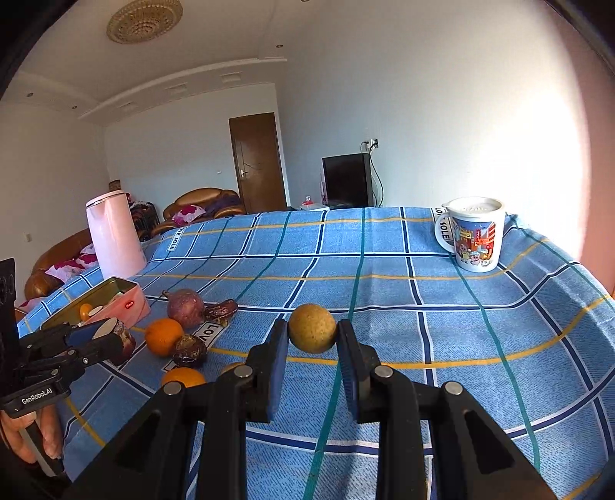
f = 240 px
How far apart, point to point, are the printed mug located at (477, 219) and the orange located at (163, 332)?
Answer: It's about 401 mm.
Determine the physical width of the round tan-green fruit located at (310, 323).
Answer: That'd be about 23 mm.
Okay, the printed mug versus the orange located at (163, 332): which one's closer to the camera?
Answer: The orange sits closer.
